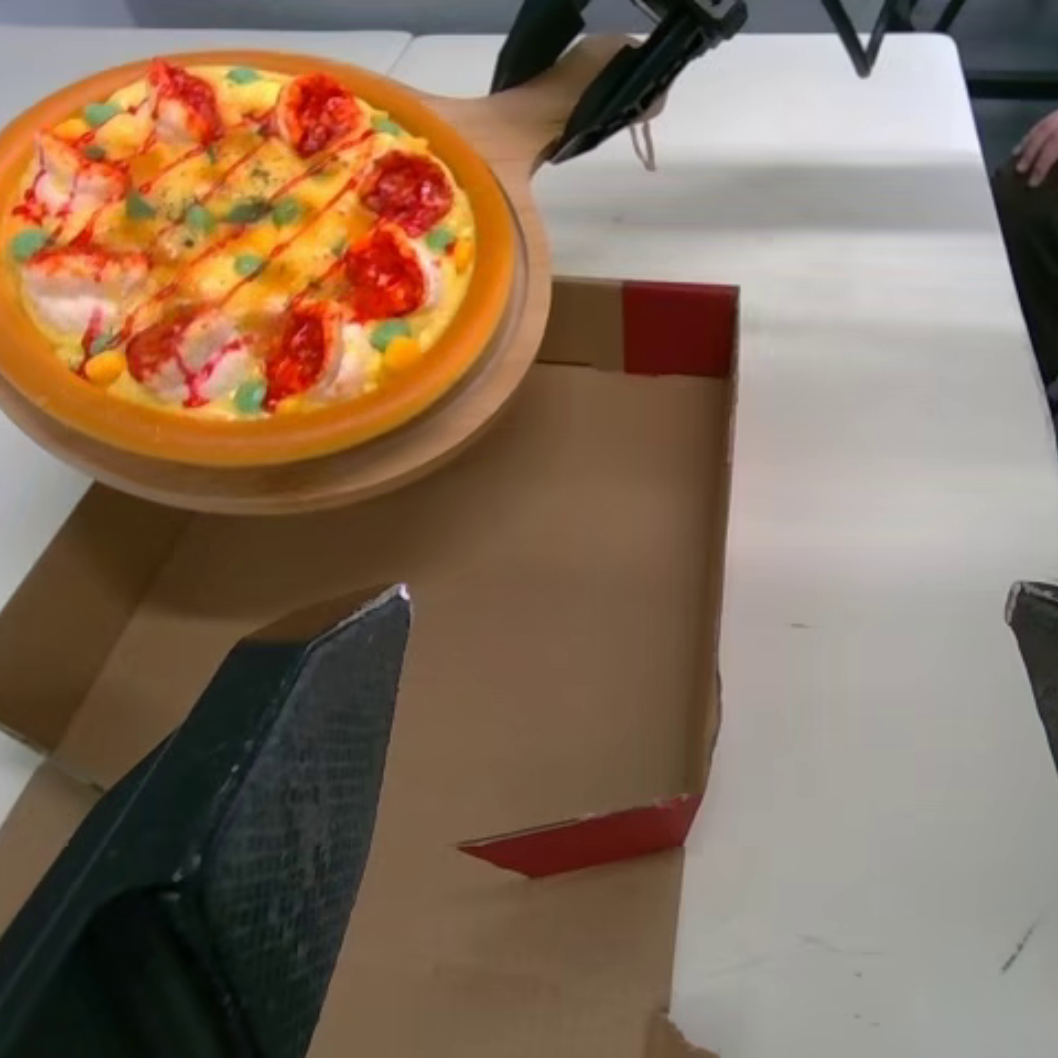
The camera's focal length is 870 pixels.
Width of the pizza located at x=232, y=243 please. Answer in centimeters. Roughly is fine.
Maybe 14 centimeters.

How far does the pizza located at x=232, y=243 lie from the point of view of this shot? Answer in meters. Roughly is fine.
It's about 0.26 meters away.

